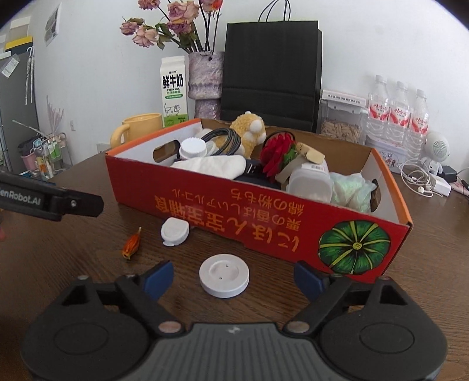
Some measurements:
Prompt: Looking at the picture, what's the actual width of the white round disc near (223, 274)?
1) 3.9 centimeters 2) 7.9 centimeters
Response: 1)

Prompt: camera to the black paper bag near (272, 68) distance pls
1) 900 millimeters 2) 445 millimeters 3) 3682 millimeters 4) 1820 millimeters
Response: 2)

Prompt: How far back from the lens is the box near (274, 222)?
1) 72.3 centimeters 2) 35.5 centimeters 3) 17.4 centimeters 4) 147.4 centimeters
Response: 3)

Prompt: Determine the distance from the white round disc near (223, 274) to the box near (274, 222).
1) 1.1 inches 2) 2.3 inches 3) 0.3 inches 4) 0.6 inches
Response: 2)

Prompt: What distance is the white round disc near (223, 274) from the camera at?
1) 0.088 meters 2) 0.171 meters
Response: 2)

